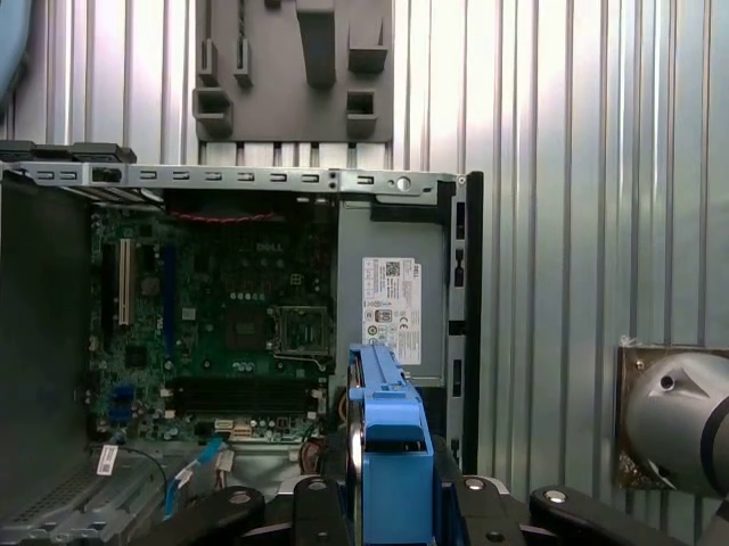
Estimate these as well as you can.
> How much distance lies between pixel (353,443) and pixel (466,295), point to point? (in millimetres)
196 mm
> What's the distance to pixel (419,389) from the camera position? (in millimetres)
327 mm
> Which is nearest the camera out of pixel (327,251) and pixel (353,443)?
pixel (353,443)
